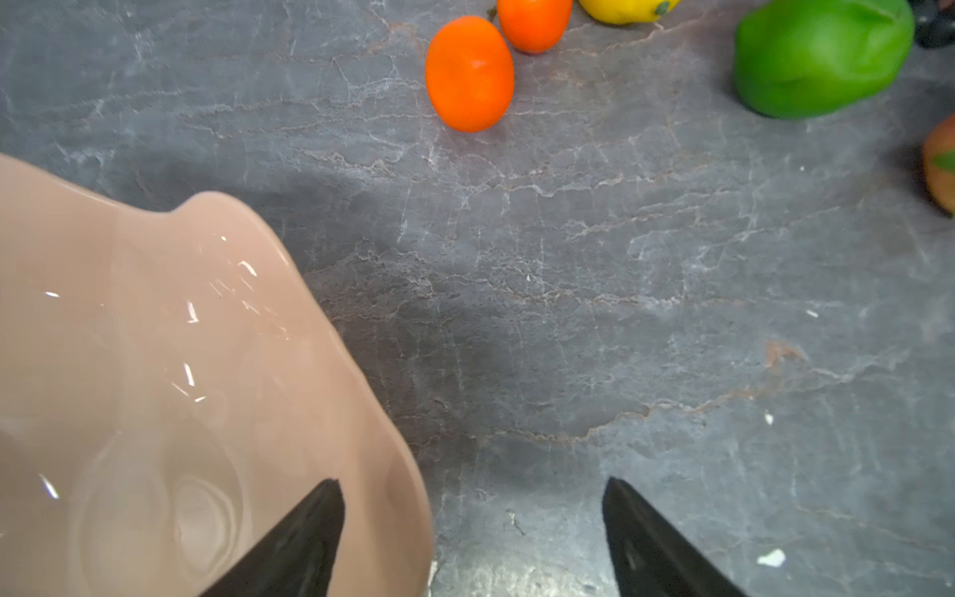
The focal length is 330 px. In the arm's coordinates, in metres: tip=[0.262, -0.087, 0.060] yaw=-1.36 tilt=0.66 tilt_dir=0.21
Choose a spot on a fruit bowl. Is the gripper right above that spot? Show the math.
Fruit bowl: pixel (187, 401)
Going straight down, the gripper lands at: (471, 450)
Gap right in the image ≈ -0.127 m
Gap up in the image ≈ 0.022 m
Image right, in the arm's axes = (cos(yaw), sin(yaw)) = (cos(-1.36), sin(-1.36)) = (0.209, -0.978)
Image up, in the arm's axes = (-sin(yaw), cos(yaw)) = (0.978, 0.209)
Move = gap right · image right + gap up · image up = -0.127 · (0.209, -0.978) + 0.022 · (0.978, 0.209) = (-0.005, 0.129) m
Goal = tip + move = (0.262, -0.087) + (-0.005, 0.129) = (0.257, 0.042) m
Length of the move = √((-0.005)² + 0.129²) = 0.129 m
Lined up (within 0.02 m)? 0.129 ≥ 0.02, so no
